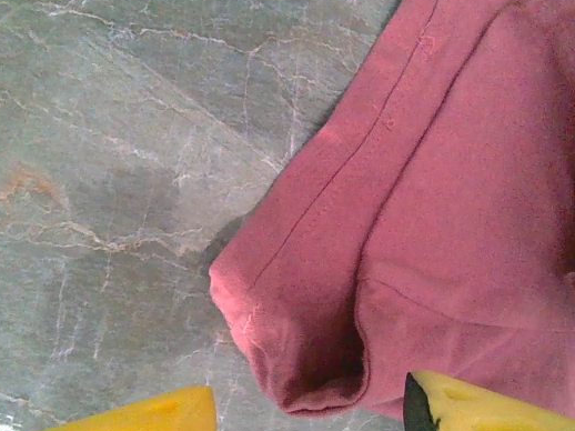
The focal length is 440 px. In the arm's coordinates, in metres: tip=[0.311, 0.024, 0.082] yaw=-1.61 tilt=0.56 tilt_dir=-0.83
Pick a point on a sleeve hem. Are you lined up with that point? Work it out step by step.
Sleeve hem: at (303, 366)
Where the gripper would land: (235, 322)
Gap right in the image: about 0.026 m
Gap up in the image: about -0.019 m
Image right, in the arm's axes = (cos(yaw), sin(yaw)) = (cos(-1.61), sin(-1.61)) = (-0.039, -0.999)
Image up, in the arm's axes = (-sin(yaw), cos(yaw)) = (0.999, -0.039)
Move = gap right * image right + gap up * image up = 0.026 * (-0.039, -0.999) + (-0.019) * (0.999, -0.039) = (-0.020, -0.025) m
Target = tip + move = (0.311, 0.024) + (-0.020, -0.025) = (0.291, -0.001) m
Length of the move = sqrt((-0.020)^2 + (-0.025)^2) = 0.032 m
Lined up (within 0.02 m)? 0.032 >= 0.02, so no
